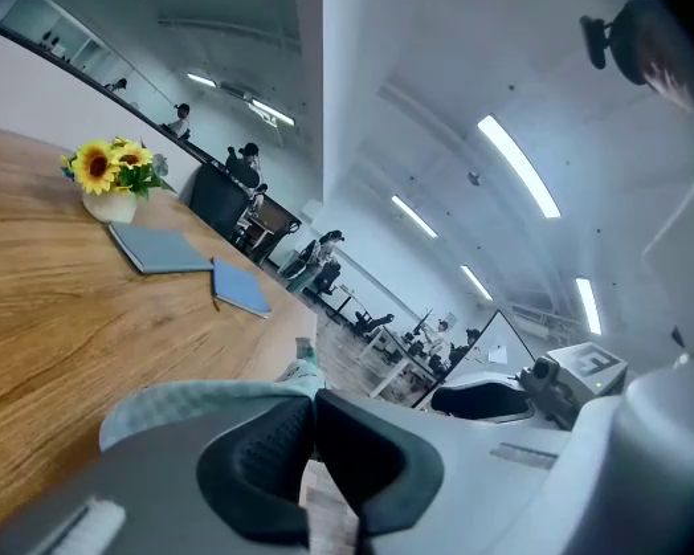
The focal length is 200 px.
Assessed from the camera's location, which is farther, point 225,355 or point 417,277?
point 417,277

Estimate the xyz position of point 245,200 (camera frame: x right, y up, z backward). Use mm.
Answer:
(-756, 603, -1363)

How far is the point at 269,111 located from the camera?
338.4cm

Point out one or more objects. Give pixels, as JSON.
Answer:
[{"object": "pouch", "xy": [179, 405]}]

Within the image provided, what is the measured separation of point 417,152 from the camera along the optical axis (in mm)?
3083

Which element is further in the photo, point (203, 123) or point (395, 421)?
point (203, 123)

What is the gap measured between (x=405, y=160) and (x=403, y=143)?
374 millimetres

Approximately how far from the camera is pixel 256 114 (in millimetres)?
3890

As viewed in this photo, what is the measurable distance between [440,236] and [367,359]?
133.28 inches

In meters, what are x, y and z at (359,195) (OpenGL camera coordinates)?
(0.346, 2.074, -4.931)

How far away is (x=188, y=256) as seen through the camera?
1.247ft

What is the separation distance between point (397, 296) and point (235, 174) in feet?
15.02

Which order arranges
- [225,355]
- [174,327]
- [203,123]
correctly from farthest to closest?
[203,123] → [225,355] → [174,327]

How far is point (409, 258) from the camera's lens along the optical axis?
5093 millimetres

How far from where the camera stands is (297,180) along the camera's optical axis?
4615 mm

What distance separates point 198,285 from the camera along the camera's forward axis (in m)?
0.34

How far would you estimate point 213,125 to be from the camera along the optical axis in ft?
12.23

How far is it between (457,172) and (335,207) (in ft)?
9.41
